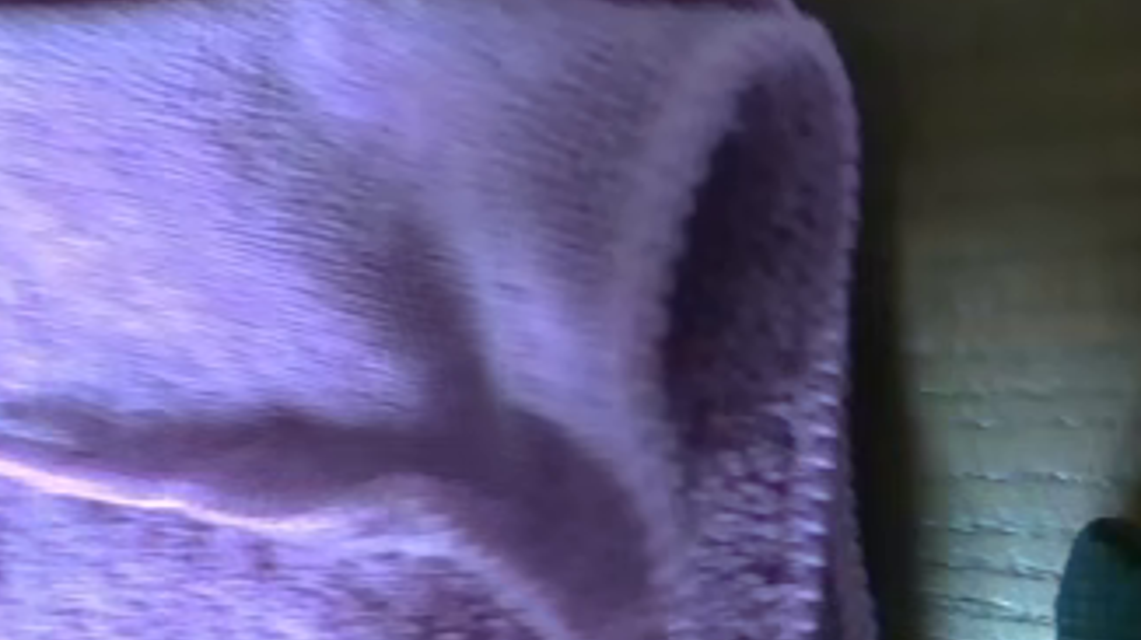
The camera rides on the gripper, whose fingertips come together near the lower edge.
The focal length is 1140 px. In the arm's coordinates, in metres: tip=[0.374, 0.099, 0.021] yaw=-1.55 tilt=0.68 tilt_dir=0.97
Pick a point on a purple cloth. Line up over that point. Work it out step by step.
Purple cloth: pixel (246, 222)
Where the gripper would land: (639, 525)
Offset right in the image ≈ -0.053 m
Offset up in the image ≈ 0.029 m
Image right, in the arm's axes = (cos(yaw), sin(yaw)) = (cos(-1.55), sin(-1.55)) = (0.021, -1.000)
Image up, in the arm's axes = (-sin(yaw), cos(yaw)) = (1.000, 0.021)
Move = offset right × image right + offset up × image up = -0.053 × (0.021, -1.000) + 0.029 × (1.000, 0.021) = (0.028, 0.054) m
Target = tip + move = (0.374, 0.099) + (0.028, 0.054) = (0.402, 0.153) m
Distance to move = √(0.028² + 0.054²) = 0.061 m
Lined up before the move (within 0.02 m)? 0.061 ≥ 0.02, so no
